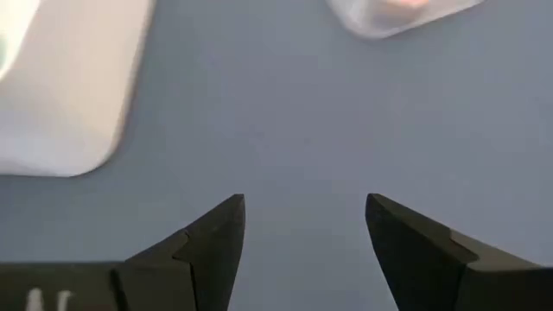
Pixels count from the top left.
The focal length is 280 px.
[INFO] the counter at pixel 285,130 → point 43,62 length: 12 cm
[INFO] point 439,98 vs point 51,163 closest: Point 51,163
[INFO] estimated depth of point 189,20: 20 cm
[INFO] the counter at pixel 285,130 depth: 18 cm
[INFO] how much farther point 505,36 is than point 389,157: 4 cm
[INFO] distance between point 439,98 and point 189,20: 19 cm
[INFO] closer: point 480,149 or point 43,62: Point 43,62
